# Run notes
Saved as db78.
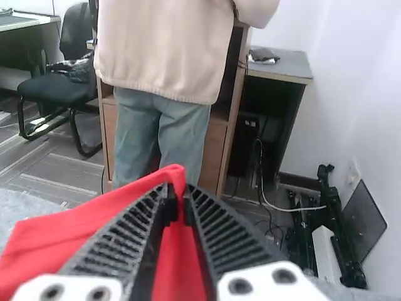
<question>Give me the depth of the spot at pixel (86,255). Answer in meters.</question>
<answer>0.085 m.</answer>
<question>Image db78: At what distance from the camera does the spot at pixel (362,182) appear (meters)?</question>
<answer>1.273 m.</answer>
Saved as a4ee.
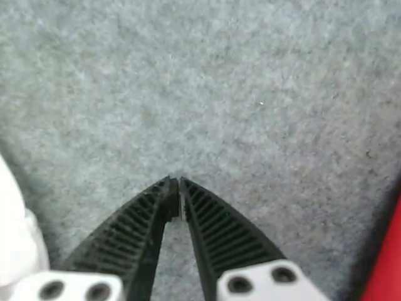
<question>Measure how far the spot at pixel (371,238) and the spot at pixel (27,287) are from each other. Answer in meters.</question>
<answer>0.141 m.</answer>
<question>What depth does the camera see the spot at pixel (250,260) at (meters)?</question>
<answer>0.085 m.</answer>
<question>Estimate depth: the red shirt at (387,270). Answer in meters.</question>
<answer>0.105 m.</answer>
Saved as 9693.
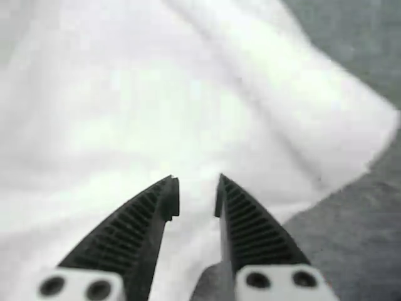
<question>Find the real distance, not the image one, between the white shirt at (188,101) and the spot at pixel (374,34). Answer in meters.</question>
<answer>0.107 m.</answer>
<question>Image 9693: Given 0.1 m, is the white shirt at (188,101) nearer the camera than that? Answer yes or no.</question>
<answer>No.</answer>
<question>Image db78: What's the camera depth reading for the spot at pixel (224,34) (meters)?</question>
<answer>0.758 m.</answer>
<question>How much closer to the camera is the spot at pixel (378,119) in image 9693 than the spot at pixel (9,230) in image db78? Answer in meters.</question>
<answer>0.232 m.</answer>
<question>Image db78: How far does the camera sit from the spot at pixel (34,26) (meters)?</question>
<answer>1.884 m.</answer>
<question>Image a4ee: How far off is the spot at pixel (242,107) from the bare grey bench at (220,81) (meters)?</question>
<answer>0.014 m.</answer>
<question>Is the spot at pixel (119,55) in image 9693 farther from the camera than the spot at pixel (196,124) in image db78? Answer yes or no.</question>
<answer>No.</answer>
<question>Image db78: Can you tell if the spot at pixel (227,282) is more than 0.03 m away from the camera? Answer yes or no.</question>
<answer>Yes.</answer>
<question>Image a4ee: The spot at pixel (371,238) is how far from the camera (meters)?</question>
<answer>0.135 m.</answer>
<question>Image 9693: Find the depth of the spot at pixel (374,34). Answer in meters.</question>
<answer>0.155 m.</answer>
